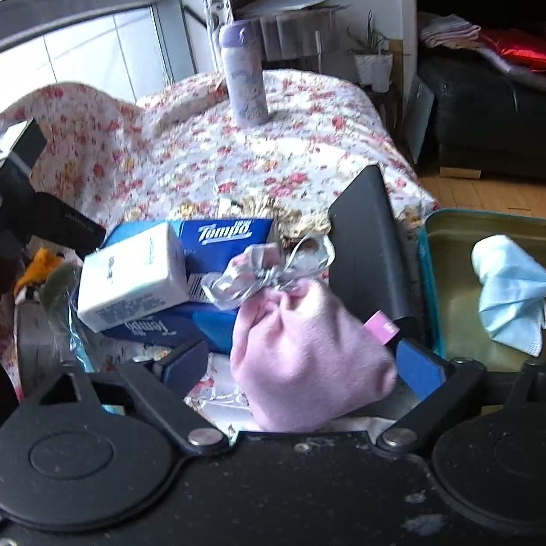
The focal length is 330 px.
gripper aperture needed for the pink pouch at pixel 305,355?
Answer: 7.4 cm
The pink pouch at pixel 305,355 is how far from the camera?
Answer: 15.2 cm
